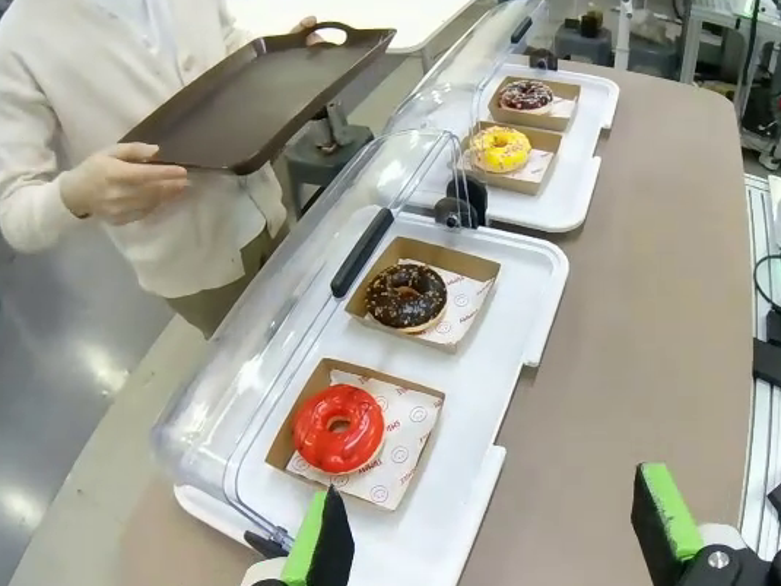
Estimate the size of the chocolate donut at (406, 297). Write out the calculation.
Actual span ≈ 9.1 cm
Edge pixels: (365, 298), (445, 298)
Apparent span = 445 - 365 = 80 px
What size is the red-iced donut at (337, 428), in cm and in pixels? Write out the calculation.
Actual span ≈ 9.0 cm
Edge pixels: (297, 450), (380, 409)
Apparent span = √((380 - 297)² + (450 - 409)²) = 93 px
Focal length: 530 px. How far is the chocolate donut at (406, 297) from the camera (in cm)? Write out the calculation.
Depth = focal length × actual span / apparent span = 530 × 9.1 / 80 = 60.3 cm
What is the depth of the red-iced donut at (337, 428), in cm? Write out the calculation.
Depth = focal length × actual span / apparent span = 530 × 9.0 / 93 = 51.3 cm
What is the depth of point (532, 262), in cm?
64.1
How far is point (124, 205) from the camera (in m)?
0.481
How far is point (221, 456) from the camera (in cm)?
33.4
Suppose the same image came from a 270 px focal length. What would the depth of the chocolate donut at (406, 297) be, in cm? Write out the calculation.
Depth = focal length × actual span / apparent span = 270 × 9.1 / 80 = 30.7 cm
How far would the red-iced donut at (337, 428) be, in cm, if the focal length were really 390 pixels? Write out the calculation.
Depth = focal length × actual span / apparent span = 390 × 9.0 / 93 = 37.7 cm
